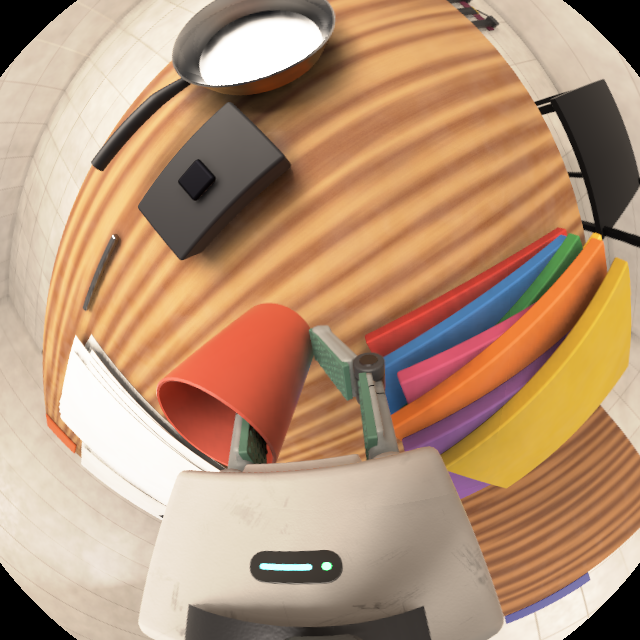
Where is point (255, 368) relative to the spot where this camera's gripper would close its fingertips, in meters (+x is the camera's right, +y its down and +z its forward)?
(-0.021, 0.002, -0.052)

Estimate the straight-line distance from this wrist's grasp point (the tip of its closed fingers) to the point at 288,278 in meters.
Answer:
0.143

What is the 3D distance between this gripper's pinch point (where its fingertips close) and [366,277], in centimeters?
15.1

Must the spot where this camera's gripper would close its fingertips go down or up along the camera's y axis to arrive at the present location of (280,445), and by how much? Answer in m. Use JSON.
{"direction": "down", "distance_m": 0.038}

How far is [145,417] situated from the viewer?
379 mm

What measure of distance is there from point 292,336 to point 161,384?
77mm

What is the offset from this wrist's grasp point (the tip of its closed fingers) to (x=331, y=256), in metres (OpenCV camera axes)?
(0.021, -0.091, 0.109)

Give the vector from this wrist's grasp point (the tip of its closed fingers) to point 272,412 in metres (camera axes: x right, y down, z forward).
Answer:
(-0.013, 0.020, -0.059)

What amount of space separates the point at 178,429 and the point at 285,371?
0.075 metres

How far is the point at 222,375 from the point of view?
0.303ft

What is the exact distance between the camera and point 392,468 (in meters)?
0.050

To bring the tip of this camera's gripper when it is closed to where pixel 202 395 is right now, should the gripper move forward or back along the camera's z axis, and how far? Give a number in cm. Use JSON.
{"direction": "back", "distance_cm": 2.0}

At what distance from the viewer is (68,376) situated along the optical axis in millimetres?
350

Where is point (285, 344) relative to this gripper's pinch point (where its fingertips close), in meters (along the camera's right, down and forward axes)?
(-0.011, -0.006, -0.026)

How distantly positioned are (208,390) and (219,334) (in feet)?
0.156

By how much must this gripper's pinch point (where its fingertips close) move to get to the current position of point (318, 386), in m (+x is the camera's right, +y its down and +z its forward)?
(0.005, 0.078, 0.190)

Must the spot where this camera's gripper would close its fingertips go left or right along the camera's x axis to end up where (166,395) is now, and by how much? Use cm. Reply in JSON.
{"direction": "left", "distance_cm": 7.5}

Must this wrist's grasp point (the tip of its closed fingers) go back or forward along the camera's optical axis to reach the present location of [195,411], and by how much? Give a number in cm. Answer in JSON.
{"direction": "back", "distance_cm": 2.8}

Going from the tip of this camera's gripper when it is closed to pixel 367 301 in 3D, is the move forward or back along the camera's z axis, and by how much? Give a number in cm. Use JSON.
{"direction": "forward", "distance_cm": 13.2}

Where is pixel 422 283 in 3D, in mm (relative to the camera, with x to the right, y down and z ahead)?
(125, -45, 276)
